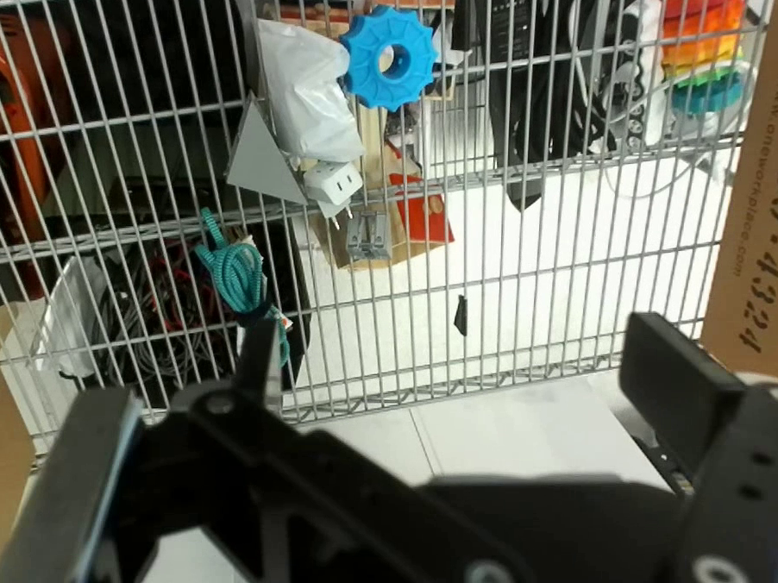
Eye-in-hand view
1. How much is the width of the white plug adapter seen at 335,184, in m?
Somewhere near 0.049 m.
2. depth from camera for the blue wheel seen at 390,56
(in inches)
About 20.6 in.
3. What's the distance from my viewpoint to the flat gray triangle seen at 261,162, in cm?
Somewhere near 53.9 cm.
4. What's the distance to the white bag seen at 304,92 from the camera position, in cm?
Depth: 50.1 cm.
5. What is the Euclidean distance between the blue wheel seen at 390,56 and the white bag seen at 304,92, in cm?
Close to 8.2 cm.
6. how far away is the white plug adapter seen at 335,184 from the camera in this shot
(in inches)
It's roughly 21.9 in from the lens.
